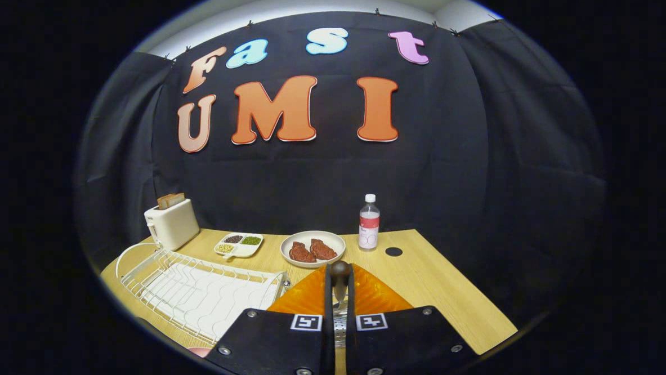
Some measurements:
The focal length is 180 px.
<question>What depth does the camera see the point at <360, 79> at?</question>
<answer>56.2 cm</answer>
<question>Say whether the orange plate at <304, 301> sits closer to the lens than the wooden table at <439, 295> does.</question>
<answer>yes</answer>
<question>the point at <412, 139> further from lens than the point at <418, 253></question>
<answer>yes</answer>
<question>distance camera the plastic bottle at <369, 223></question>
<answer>48.2 cm</answer>
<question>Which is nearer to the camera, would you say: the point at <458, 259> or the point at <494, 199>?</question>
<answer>the point at <494, 199></answer>
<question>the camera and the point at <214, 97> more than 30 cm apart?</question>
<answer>yes</answer>
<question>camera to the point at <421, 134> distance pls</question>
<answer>60.1 cm</answer>
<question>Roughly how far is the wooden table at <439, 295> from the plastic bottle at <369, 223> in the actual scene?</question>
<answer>28.7 cm</answer>
